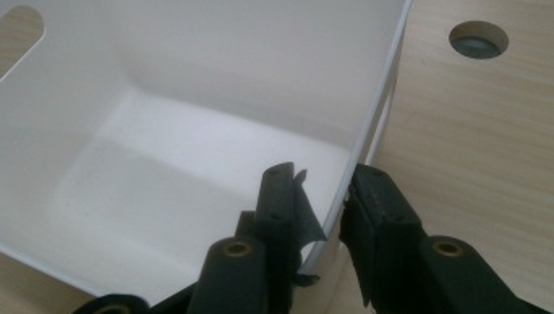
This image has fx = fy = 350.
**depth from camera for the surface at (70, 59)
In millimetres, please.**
The camera is 281 millimetres from the surface at (70, 59).

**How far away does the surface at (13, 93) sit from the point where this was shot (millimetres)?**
That's 261 millimetres.

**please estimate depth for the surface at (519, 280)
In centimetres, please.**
20.5 centimetres or so.

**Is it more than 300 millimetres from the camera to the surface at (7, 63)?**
Yes

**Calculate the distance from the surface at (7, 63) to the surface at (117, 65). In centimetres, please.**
approx 19.9 centimetres

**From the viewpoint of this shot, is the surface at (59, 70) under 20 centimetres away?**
No

